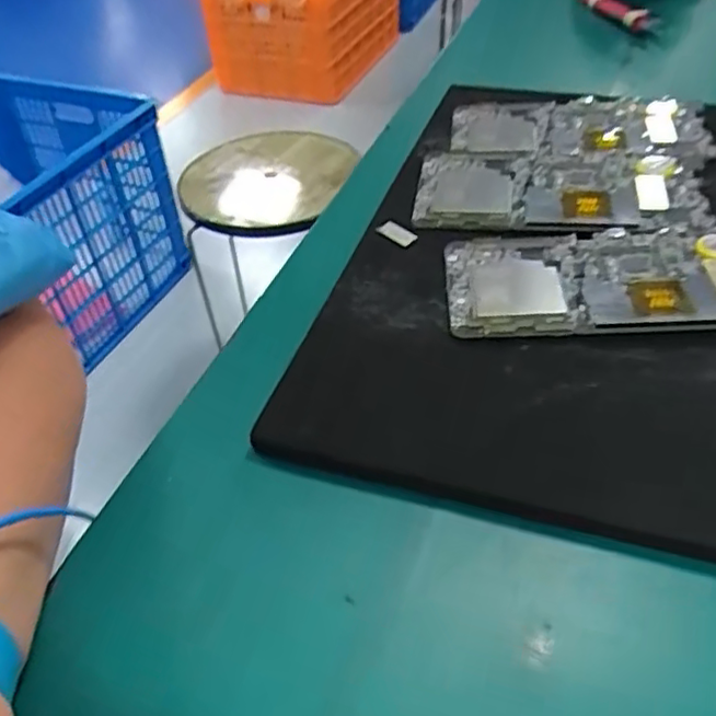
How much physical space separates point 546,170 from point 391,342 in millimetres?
156

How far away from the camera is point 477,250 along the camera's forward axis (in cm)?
34.5

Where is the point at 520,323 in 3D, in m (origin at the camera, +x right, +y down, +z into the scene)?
(0.073, -0.015, 0.305)

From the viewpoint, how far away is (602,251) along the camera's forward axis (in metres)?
0.335

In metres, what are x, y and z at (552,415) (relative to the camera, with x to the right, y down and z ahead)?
(0.080, 0.024, 0.280)

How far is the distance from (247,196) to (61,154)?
56.7 cm

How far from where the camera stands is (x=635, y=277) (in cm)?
32.0

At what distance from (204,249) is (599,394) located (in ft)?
3.813

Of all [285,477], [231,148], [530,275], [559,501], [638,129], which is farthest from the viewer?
[231,148]

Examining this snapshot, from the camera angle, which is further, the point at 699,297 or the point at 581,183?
the point at 581,183

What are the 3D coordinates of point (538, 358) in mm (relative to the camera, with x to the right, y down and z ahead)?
(78, 0, 296)

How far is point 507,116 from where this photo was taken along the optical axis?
452mm

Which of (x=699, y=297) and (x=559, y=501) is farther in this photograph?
(x=699, y=297)

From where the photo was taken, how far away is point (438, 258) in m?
0.349

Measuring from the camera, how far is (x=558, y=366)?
11.46 inches

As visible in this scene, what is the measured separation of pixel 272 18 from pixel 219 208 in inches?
50.54

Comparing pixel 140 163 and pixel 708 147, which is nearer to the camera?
pixel 708 147

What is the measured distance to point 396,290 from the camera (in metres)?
0.333

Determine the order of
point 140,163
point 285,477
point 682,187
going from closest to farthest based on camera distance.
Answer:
point 285,477
point 682,187
point 140,163

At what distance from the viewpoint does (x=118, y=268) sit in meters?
1.526

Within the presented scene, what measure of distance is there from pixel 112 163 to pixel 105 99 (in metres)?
0.161

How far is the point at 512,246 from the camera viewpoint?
13.53 inches

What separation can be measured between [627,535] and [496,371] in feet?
0.284
